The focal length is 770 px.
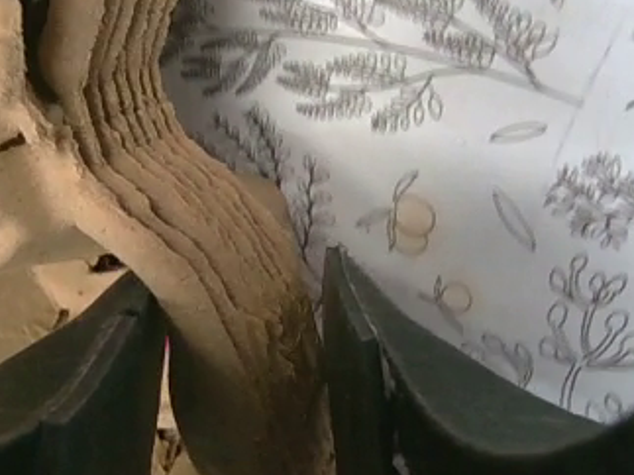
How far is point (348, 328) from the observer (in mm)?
106

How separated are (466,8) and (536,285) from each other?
5.9 cm

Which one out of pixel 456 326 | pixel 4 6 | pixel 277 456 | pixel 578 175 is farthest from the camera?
pixel 456 326

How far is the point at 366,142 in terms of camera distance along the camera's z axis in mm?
172

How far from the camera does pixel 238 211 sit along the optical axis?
0.14 m

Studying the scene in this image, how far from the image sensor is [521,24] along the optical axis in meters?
0.15

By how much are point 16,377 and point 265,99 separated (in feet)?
0.35

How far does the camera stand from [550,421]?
0.07m

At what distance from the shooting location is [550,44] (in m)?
0.15

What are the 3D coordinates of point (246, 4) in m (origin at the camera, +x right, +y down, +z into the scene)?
(-0.016, -0.053, 0.172)

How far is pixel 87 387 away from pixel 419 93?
10.4 cm

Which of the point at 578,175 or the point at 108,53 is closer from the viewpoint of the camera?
the point at 108,53

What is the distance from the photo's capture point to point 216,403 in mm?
130

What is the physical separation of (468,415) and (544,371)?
0.341ft

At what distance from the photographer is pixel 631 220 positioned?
155mm

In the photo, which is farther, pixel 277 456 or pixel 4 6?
pixel 277 456

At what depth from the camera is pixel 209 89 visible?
0.604 feet

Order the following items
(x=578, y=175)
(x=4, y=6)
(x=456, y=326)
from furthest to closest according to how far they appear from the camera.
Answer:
(x=456, y=326)
(x=578, y=175)
(x=4, y=6)

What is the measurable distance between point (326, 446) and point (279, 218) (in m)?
0.06

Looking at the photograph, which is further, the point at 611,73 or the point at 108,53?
the point at 611,73

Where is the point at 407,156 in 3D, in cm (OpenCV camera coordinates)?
(1.9, -1.8, 16.9)

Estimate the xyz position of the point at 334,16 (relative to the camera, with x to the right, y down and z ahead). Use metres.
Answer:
(0.004, -0.048, 0.165)

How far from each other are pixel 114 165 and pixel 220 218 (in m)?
0.02
